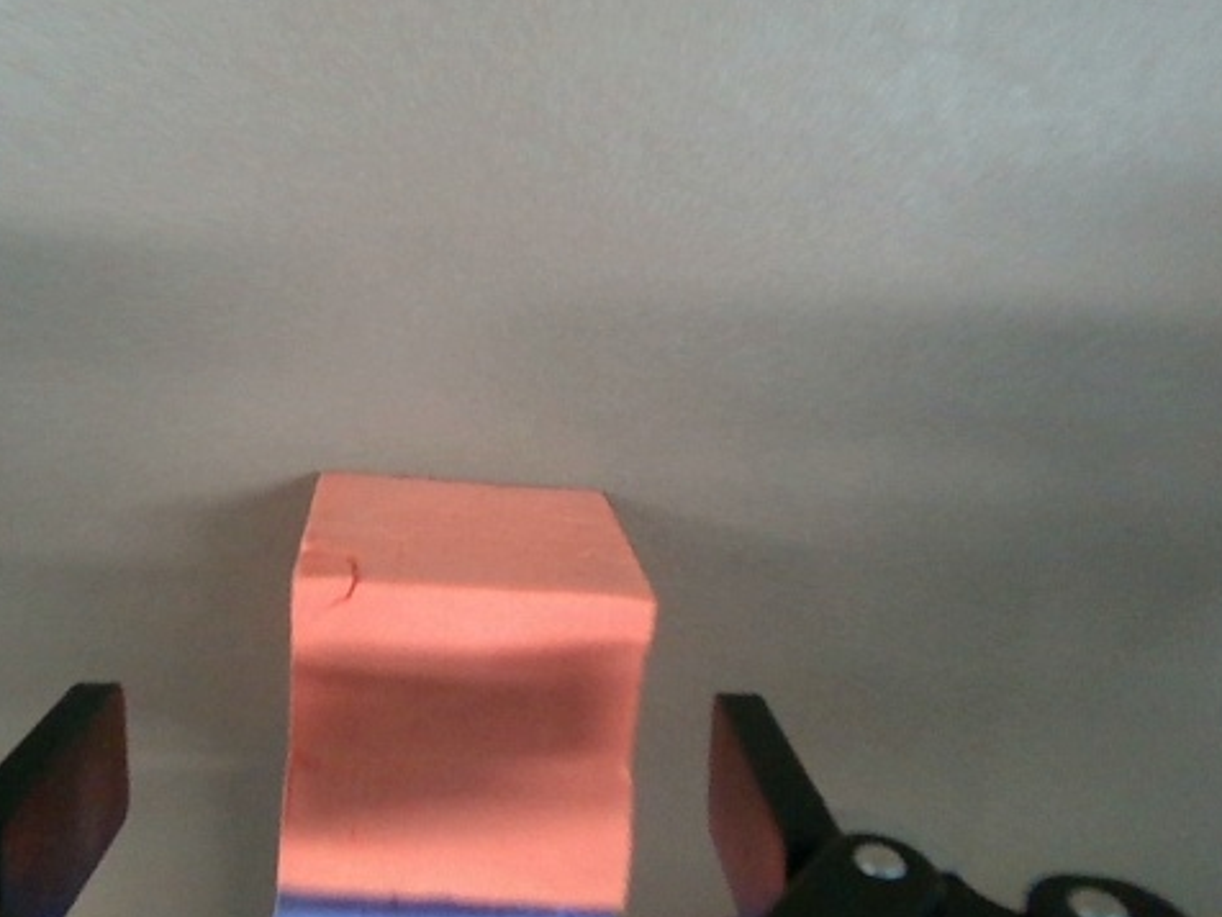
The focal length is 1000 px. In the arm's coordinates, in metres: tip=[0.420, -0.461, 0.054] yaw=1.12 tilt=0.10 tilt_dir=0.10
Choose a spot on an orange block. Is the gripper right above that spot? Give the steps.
Orange block: pixel (463, 676)
Where the gripper would land: (420, 736)
Gap right in the picture ~ 0.007 m
Gap up in the picture ~ 0.010 m
Picture right, in the arm's axes = (cos(yaw), sin(yaw)) = (cos(1.12), sin(1.12)) = (0.436, 0.900)
Picture up, in the arm's axes = (-sin(yaw), cos(yaw)) = (-0.900, 0.436)
Move = gap right * picture right + gap up * picture up = 0.007 * (0.436, 0.900) + 0.010 * (-0.900, 0.436) = (-0.006, 0.011) m
New position = tip + move = (0.420, -0.461) + (-0.006, 0.011) = (0.414, -0.450) m
Distance to move = sqrt((-0.006)**2 + 0.011**2) = 0.013 m
Lined up (within 0.02 m)? 0.013 < 0.02, so yes
